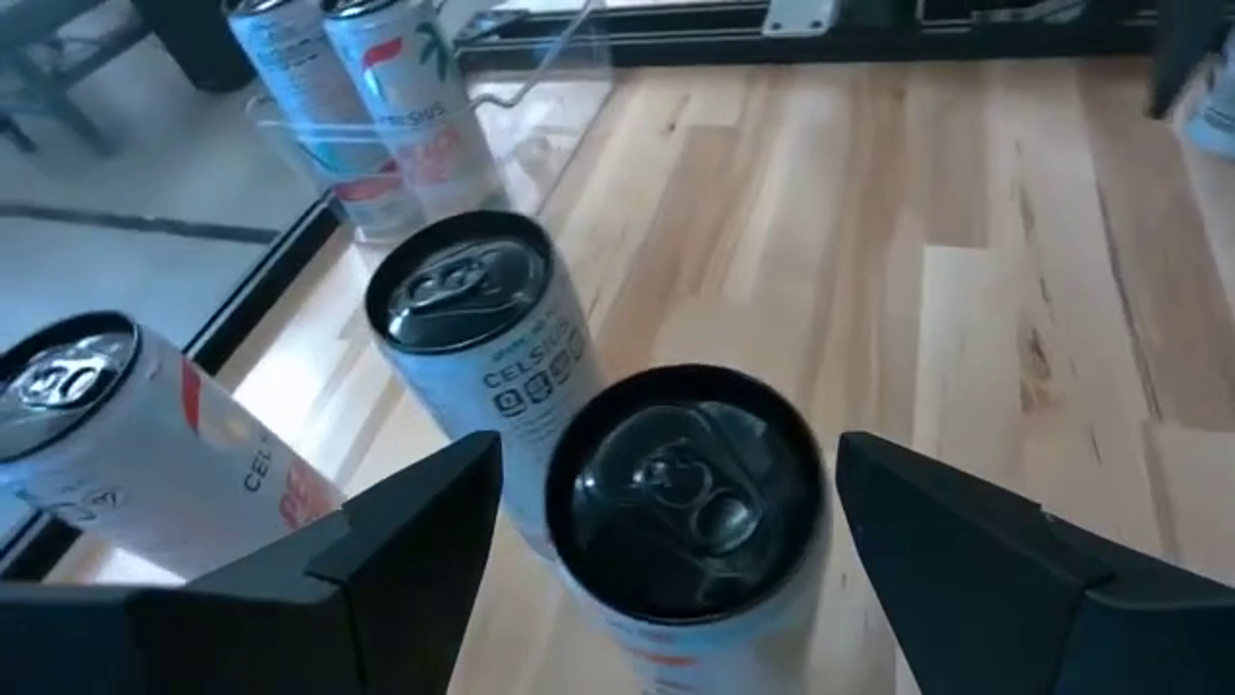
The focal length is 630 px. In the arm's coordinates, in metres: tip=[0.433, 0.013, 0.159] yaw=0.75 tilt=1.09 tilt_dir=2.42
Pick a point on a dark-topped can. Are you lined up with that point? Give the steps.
Dark-topped can: at (687, 481)
Going straight down, the gripper lands at: (687, 491)
Offset right in the picture ≈ 0.001 m
Offset up in the picture ≈ 0.002 m
Picture right, in the arm's axes = (cos(yaw), sin(yaw)) = (cos(0.75), sin(0.75)) = (0.732, 0.682)
Picture up, in the arm's axes = (-sin(yaw), cos(yaw)) = (-0.682, 0.732)
Move = offset right * picture right + offset up * picture up = 0.001 * (0.732, 0.682) + 0.002 * (-0.682, 0.732) = (-0.001, 0.002) m
Goal = tip + move = (0.433, 0.013) + (-0.001, 0.002) = (0.432, 0.015) m
Length of the move = sqrt((-0.001)^2 + 0.002^2) = 0.002 m
Lined up (within 0.02 m)? 0.002 < 0.02, so yes
